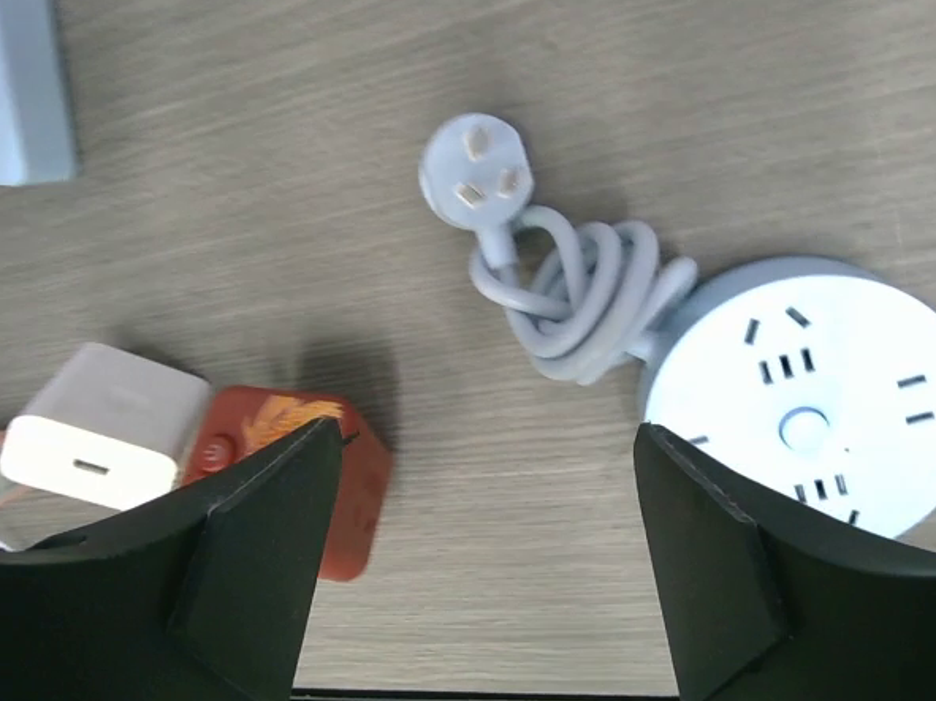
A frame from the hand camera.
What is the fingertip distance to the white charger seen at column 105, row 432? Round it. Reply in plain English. 15 centimetres.
